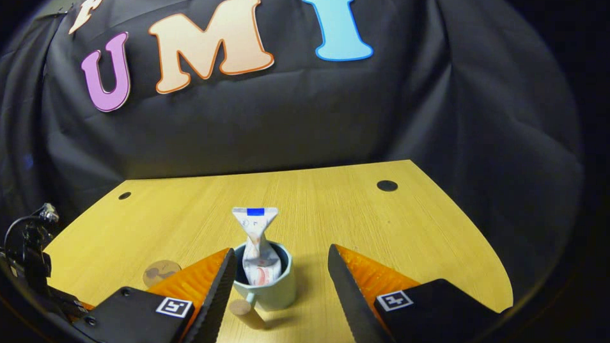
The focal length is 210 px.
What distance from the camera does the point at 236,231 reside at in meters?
0.372

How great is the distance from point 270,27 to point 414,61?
0.445 m

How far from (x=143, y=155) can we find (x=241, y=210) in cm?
61.6

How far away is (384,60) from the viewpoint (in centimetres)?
48.0

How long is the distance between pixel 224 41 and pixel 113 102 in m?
0.441

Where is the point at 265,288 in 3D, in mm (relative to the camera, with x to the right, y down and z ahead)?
(-35, 130, 168)

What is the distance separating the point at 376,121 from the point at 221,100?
45.5 centimetres

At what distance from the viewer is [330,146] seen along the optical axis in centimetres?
60.1

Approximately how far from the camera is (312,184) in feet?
1.718

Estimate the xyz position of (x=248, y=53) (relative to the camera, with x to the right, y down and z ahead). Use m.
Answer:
(-0.141, -0.359, 0.451)

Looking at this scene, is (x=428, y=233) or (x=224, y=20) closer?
(x=428, y=233)

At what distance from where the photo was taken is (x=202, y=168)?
61.0 centimetres

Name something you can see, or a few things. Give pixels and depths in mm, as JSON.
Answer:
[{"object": "cup", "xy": [272, 294], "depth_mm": 179}, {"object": "coaster", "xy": [162, 272], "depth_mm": 254}, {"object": "toothpaste", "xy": [255, 235], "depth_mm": 195}]

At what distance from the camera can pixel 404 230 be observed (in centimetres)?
33.8

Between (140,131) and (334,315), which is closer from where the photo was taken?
(334,315)

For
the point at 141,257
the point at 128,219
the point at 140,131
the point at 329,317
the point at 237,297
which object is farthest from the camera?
the point at 140,131

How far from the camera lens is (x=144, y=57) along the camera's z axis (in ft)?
1.279

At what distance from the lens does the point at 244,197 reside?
48.9 centimetres
